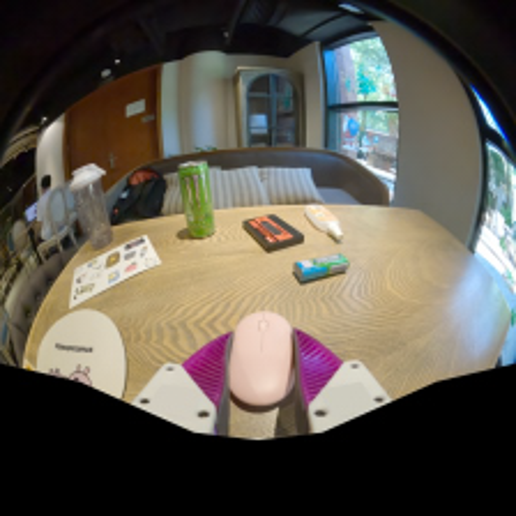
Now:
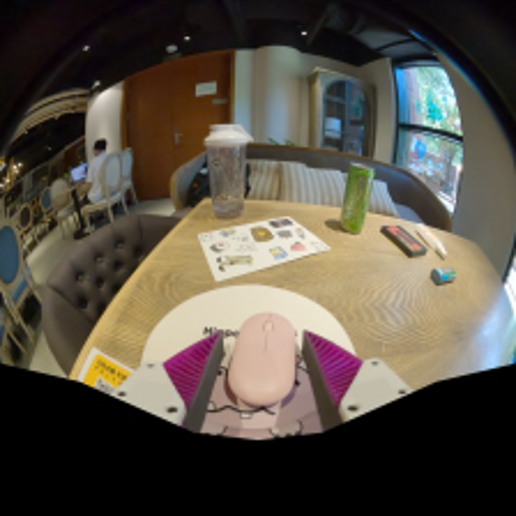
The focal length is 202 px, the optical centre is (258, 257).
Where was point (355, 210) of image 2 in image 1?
[195, 213]
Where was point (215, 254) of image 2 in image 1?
[76, 285]
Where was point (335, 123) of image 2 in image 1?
[260, 119]
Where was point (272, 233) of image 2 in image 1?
[120, 257]
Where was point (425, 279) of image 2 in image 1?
[281, 279]
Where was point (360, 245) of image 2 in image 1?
[200, 251]
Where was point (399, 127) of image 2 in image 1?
[329, 110]
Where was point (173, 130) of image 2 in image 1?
[108, 154]
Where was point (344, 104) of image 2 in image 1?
[269, 98]
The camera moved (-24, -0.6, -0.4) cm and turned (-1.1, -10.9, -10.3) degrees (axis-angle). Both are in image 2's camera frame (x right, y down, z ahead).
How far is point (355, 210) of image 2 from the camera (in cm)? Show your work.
Match in image 1: (195, 213)
Lens distortion: too large to triangulate
Depth ≈ 38.7 cm
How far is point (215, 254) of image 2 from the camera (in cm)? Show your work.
Match in image 1: (76, 285)
Lens distortion: too large to triangulate
Depth ≈ 34.6 cm
